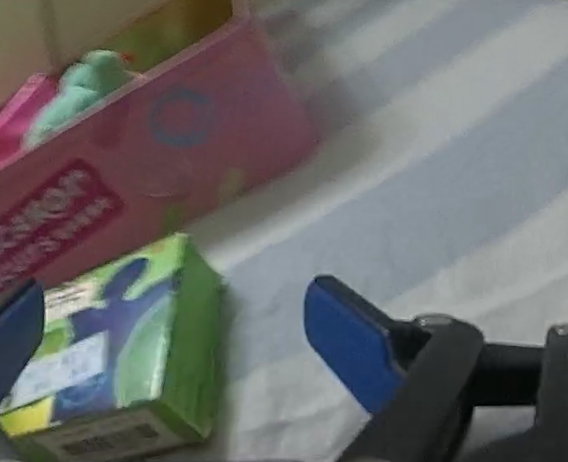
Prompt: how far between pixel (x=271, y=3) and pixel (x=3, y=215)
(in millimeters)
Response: 374mm

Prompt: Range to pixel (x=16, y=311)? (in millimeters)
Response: 111mm

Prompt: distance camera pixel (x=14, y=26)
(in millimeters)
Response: 499mm

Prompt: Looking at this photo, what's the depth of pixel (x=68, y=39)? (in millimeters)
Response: 519mm

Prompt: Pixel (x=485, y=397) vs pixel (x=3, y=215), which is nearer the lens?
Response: Pixel (x=485, y=397)

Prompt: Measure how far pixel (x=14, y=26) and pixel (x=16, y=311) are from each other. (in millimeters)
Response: 478mm

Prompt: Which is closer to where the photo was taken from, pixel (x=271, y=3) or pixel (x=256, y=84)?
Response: Pixel (x=256, y=84)

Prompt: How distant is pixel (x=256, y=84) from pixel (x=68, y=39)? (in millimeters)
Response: 328mm

